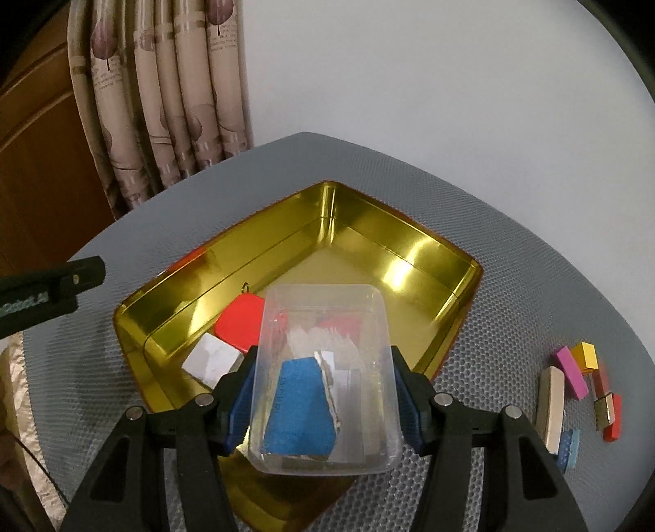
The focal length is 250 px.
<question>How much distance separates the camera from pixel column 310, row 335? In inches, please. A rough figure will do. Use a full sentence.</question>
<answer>The camera sees pixel column 310, row 335 at a depth of 4 inches.</answer>
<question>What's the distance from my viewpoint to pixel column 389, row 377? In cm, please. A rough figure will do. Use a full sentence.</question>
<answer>Looking through the camera, pixel column 389, row 377 is about 9 centimeters away.</answer>
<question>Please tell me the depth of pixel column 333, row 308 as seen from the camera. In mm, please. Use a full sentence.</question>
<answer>From where the picture was taken, pixel column 333, row 308 is about 112 millimeters away.</answer>
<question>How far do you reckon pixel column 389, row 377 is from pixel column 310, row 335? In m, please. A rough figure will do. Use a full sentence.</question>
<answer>The vector from pixel column 389, row 377 to pixel column 310, row 335 has a length of 0.04 meters.</answer>
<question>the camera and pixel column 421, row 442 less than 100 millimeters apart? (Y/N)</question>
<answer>Y</answer>
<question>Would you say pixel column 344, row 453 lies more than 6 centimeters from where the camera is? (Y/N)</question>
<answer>Y</answer>
